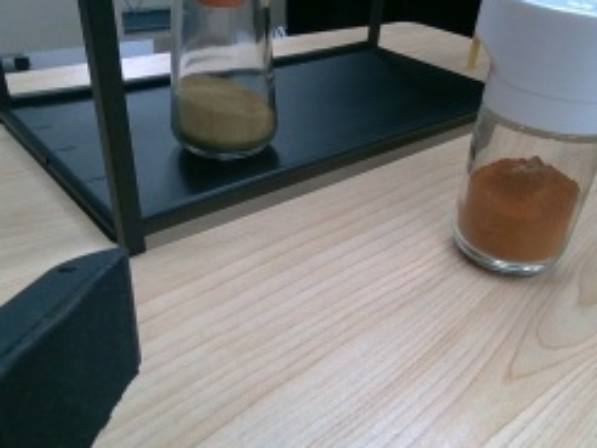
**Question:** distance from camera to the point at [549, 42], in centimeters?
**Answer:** 21.5 cm from the camera.

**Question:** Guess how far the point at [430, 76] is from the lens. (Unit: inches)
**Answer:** Maybe 21.1 in.

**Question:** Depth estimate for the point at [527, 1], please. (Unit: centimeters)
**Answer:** About 21.7 cm.

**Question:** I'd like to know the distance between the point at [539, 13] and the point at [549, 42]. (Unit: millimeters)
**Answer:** 12 mm

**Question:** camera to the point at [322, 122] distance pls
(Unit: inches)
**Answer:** 16.3 in.

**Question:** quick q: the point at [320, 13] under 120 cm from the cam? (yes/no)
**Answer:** no

